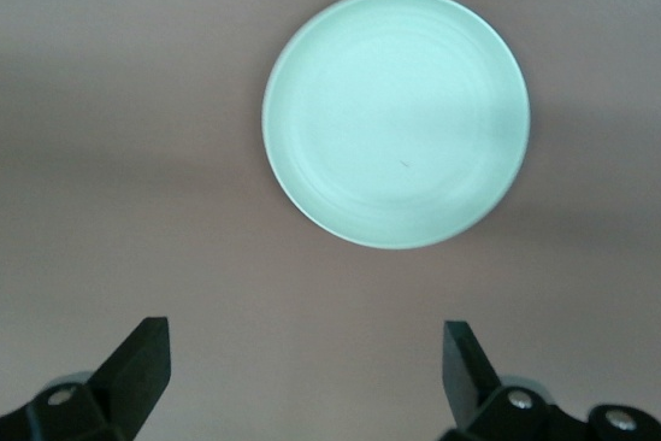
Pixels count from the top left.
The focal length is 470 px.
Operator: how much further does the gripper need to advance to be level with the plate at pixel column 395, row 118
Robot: 26.0 cm
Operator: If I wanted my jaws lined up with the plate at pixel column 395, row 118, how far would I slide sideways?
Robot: right 6.1 cm
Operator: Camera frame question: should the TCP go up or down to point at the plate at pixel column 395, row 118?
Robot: up
